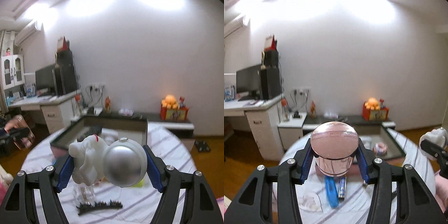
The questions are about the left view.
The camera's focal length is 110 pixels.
The nearer to the camera, of the remote near (93, 130) and the silver helmet near (111, 160), is the silver helmet.
The black toothed clip near (100, 205) sits 15.2 centimetres from the camera.
Straight-line distance, the black toothed clip near (100, 205) to the silver helmet near (111, 160): 15.9 centimetres.
The distance from the camera to pixel (87, 54) is 128.3 centimetres.
